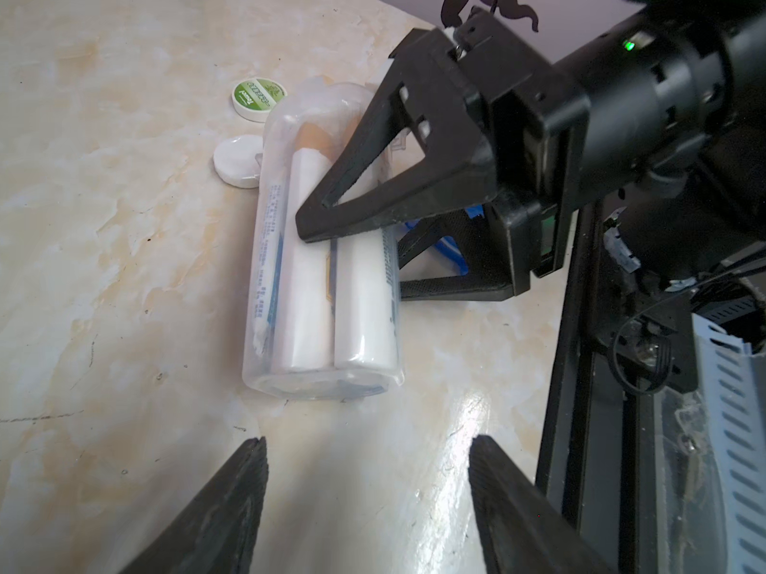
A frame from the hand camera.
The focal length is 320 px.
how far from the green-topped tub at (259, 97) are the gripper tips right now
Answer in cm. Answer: 28.3 cm
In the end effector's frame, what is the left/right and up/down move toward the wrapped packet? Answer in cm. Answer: 4.1 cm to the left, 3.2 cm up
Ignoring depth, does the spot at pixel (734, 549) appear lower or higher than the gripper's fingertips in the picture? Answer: lower
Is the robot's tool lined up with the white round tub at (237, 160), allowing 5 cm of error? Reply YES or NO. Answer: NO
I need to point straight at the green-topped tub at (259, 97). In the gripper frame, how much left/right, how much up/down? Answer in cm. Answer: 9.1 cm to the left, 9.1 cm up
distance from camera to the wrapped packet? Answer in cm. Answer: 13.6 cm
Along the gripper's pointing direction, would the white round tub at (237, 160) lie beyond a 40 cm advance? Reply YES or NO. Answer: NO
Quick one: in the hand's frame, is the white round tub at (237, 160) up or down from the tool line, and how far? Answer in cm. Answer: 5.3 cm up
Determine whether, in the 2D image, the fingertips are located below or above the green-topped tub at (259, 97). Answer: below
